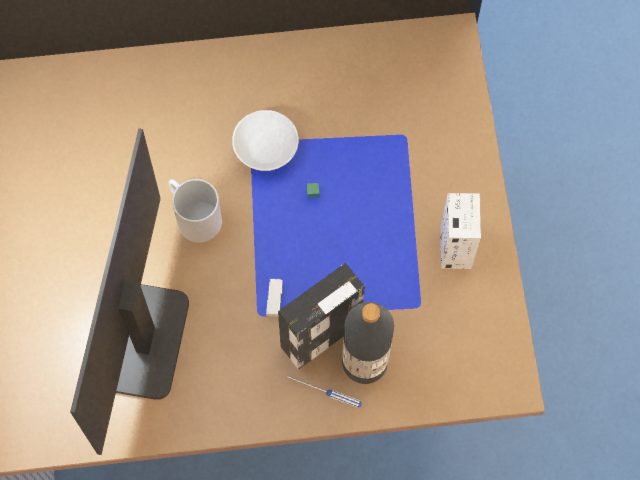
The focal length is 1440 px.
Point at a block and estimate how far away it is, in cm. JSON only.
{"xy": [274, 297], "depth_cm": 279.4}
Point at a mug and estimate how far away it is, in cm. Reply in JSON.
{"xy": [196, 209], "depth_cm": 287.4}
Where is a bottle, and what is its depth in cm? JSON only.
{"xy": [367, 342], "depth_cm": 252.5}
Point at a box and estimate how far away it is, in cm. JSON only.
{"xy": [460, 231], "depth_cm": 268.0}
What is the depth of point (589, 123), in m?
3.887
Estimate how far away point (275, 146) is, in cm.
292.3
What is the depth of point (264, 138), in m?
2.930
